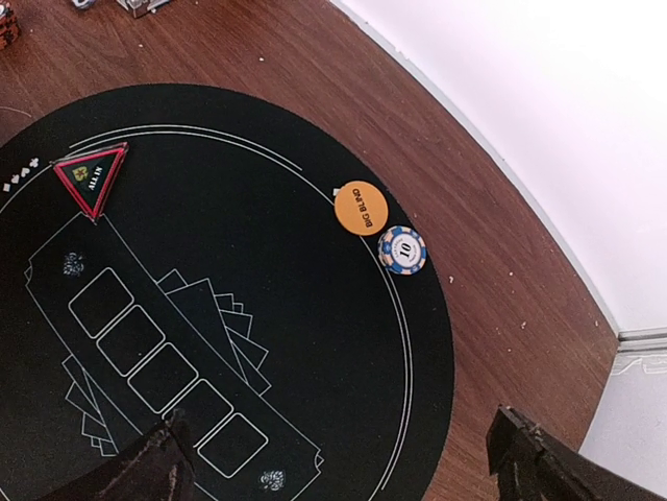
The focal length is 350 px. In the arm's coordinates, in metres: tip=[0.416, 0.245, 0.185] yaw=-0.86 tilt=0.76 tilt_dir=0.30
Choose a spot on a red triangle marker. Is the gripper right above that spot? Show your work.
Red triangle marker: pixel (87, 174)
Going straight down, the gripper lands at: (263, 381)
Offset right in the picture: about -0.151 m
Offset up in the picture: about 0.148 m
Picture right, in the arm's axes = (cos(yaw), sin(yaw)) = (cos(-0.86), sin(-0.86)) = (0.652, -0.758)
Picture up, in the arm's axes = (-sin(yaw), cos(yaw)) = (0.758, 0.652)
Move = offset right * picture right + offset up * picture up = -0.151 * (0.652, -0.758) + 0.148 * (0.758, 0.652) = (0.014, 0.211) m
Goal = tip + move = (0.416, 0.245) + (0.014, 0.211) = (0.430, 0.456) m
Length of the move = sqrt(0.014^2 + 0.211^2) = 0.211 m
Lined up (within 0.02 m)? 0.211 >= 0.02, so no
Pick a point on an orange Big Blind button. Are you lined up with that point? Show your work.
Orange Big Blind button: pixel (362, 209)
Going straight down, the gripper lands at: (263, 381)
Offset right in the picture: about 0.080 m
Offset up in the picture: about 0.141 m
Picture right, in the arm's axes = (cos(yaw), sin(yaw)) = (cos(-0.86), sin(-0.86)) = (0.652, -0.758)
Picture up, in the arm's axes = (-sin(yaw), cos(yaw)) = (0.758, 0.652)
Move = offset right * picture right + offset up * picture up = 0.080 * (0.652, -0.758) + 0.141 * (0.758, 0.652) = (0.159, 0.031) m
Goal = tip + move = (0.416, 0.245) + (0.159, 0.031) = (0.575, 0.276) m
Length of the move = sqrt(0.159^2 + 0.031^2) = 0.162 m
Lined up (within 0.02 m)? 0.162 >= 0.02, so no
